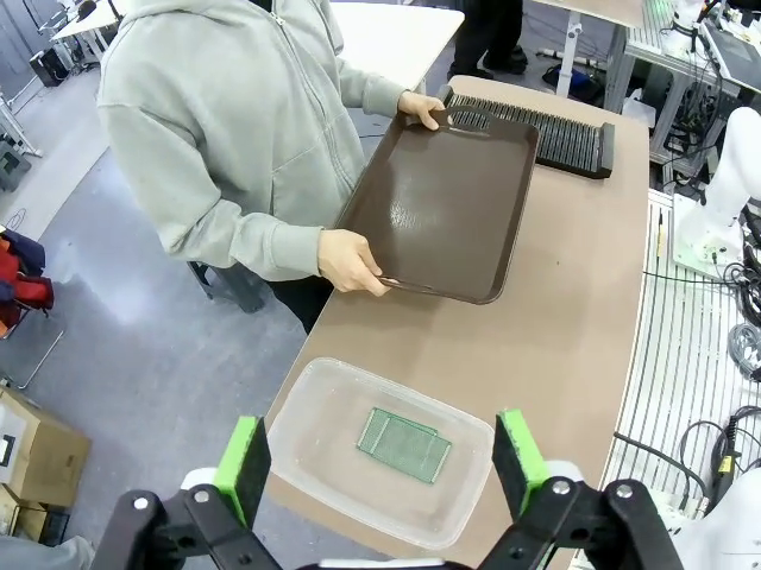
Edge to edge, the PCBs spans ninety millimetres.
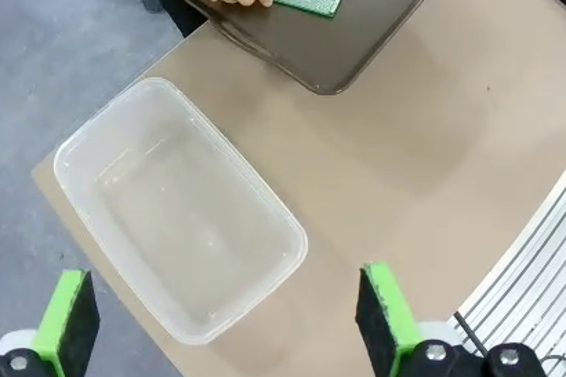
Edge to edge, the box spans two hundred fifteen millimetres.
